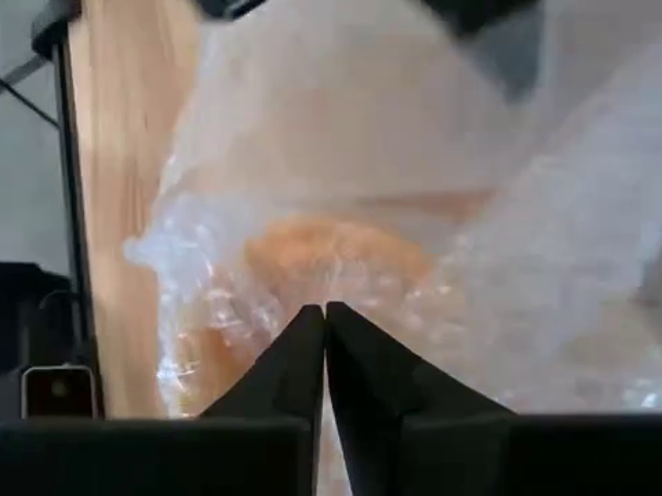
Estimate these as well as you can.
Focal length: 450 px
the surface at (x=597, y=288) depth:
186 mm.
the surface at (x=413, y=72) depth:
236 mm.
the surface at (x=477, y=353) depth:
195 mm.
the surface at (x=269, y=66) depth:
272 mm.
